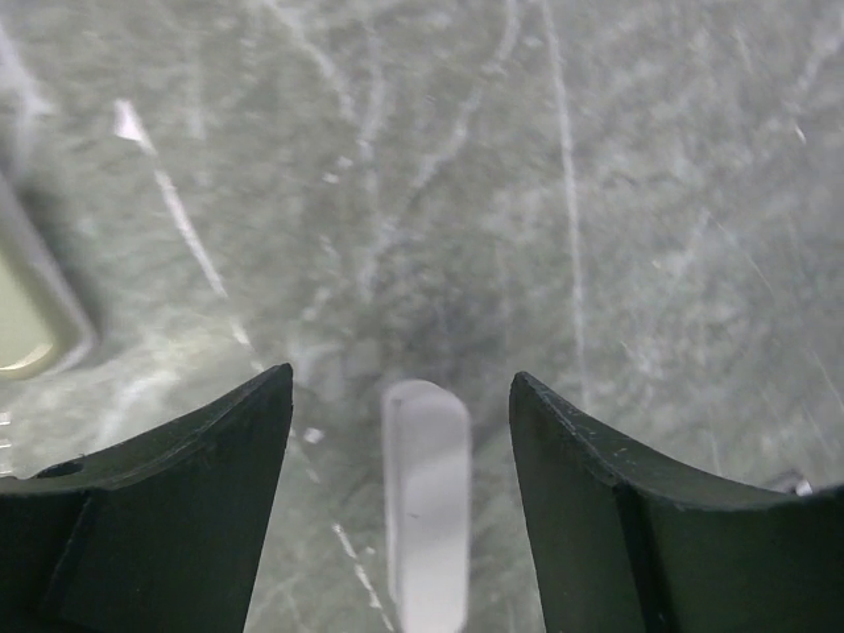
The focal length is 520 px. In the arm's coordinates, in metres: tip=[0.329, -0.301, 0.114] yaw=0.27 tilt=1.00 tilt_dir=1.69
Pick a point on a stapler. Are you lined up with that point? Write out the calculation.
Stapler: pixel (425, 516)
Going straight down, the gripper lands at: (361, 376)
Offset right in the picture ≈ 0.021 m
Offset up in the picture ≈ -0.054 m
Picture right, in the arm's axes = (cos(yaw), sin(yaw)) = (cos(0.27), sin(0.27)) = (0.964, 0.267)
Picture up, in the arm's axes = (-sin(yaw), cos(yaw)) = (-0.267, 0.964)
Move = offset right * picture right + offset up * picture up = 0.021 * (0.964, 0.267) + (-0.054) * (-0.267, 0.964) = (0.035, -0.046) m
New position = tip + move = (0.329, -0.301) + (0.035, -0.046) = (0.364, -0.347) m
Length of the move = sqrt(0.035^2 + (-0.046)^2) = 0.058 m
Lined up (within 0.02 m)? 0.058 >= 0.02, so no
